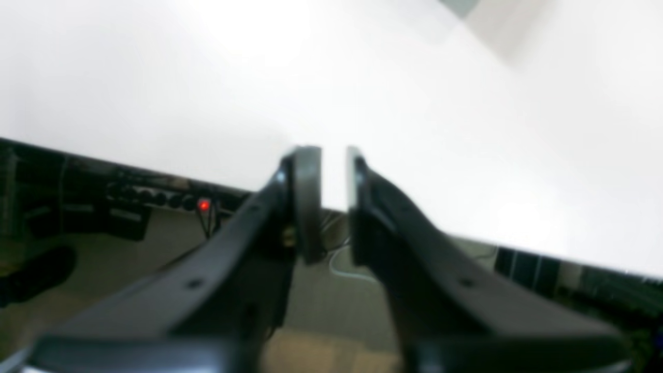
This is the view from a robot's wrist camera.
Q1. How far does the camera sit from pixel [411, 70]? Use metres. Leave out the unit.
A1. 0.151

Q2. How far does the camera sit from pixel [203, 118]? Use metres. Leave out the unit.
A2. 0.150

Q3. How far does the camera sit from pixel [312, 69]? Use metres. Leave out the unit.
A3. 0.150

Q4. How far does the camera sit from pixel [275, 141]? Use metres. Leave out the unit.
A4. 0.151

